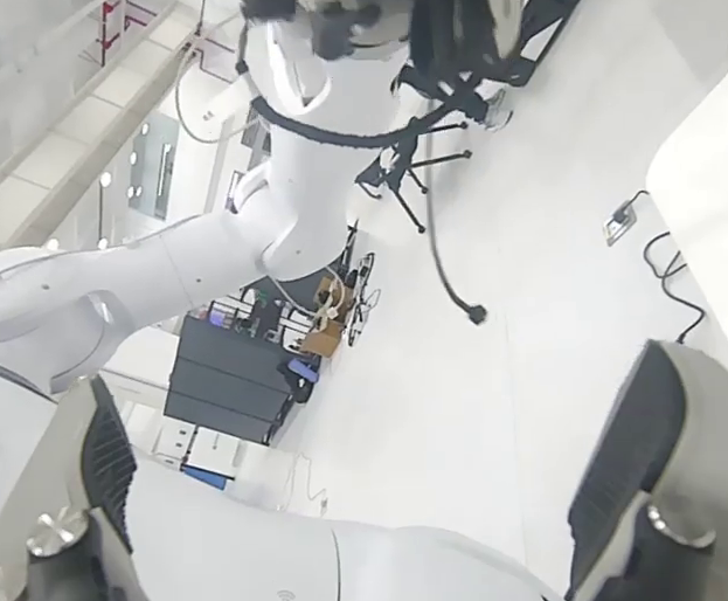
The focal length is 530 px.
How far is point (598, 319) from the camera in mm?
1680

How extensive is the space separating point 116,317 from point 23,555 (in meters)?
0.454

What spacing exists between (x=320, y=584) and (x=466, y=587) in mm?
122

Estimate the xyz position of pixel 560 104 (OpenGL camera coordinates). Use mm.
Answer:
(908, 892, -2487)

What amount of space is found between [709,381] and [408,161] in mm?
3557

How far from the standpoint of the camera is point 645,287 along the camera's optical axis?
5.048 ft

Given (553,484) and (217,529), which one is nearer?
(217,529)

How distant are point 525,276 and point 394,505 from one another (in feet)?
4.345

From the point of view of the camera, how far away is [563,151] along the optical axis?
2.295 metres

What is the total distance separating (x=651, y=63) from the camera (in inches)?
75.59

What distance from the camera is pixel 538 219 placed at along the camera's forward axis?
2.301m

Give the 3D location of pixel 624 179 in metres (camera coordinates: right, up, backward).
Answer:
(0.894, 0.405, -1.827)

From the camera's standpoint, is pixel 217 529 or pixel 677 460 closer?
pixel 677 460

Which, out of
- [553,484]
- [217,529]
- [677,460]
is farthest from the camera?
[553,484]

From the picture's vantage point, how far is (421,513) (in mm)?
2322

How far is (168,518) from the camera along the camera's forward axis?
0.359 metres

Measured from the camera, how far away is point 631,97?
6.447 feet
